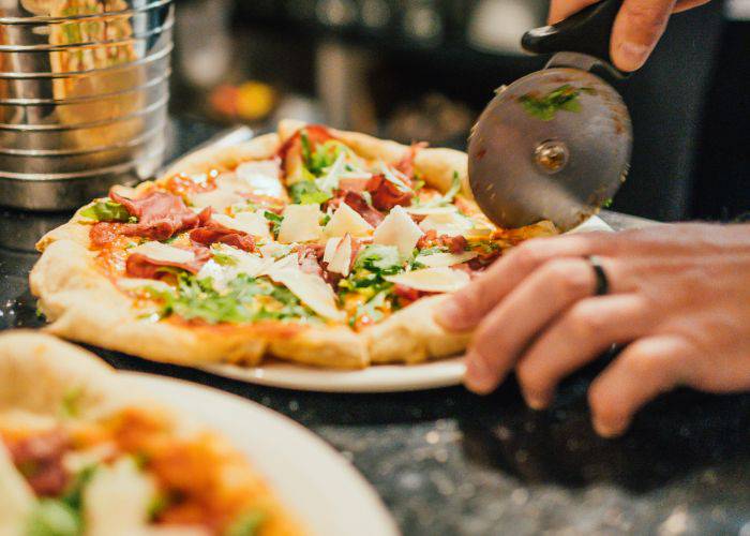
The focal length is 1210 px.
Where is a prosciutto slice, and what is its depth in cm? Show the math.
Location: (159, 216)
Edge pixels: (109, 197), (209, 218)
Span in pixels = √((209 - 109)² + (218 - 197)²) = 102 px
True span ≈ 6.1 cm
Depth = focal length × true span / span in pixels = 1210 × 6.1 / 102 = 72.4 cm
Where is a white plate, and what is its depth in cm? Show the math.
Location: (371, 374)
Edge pixels: (204, 368), (609, 229)
Span in pixels = √((609 - 204)² + (368 - 229)²) = 428 px
True span ≈ 20.6 cm
Depth = focal length × true span / span in pixels = 1210 × 20.6 / 428 = 58.2 cm
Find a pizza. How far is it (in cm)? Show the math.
Location: (274, 253)
Edge pixels: (30, 279), (553, 227)
Span in pixels = √((553 - 30)² + (279 - 227)²) = 526 px
True span ≈ 29.5 cm
Depth = focal length × true span / span in pixels = 1210 × 29.5 / 526 = 67.9 cm
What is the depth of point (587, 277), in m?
0.56
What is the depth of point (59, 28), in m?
0.73
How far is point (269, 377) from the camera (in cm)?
58.1
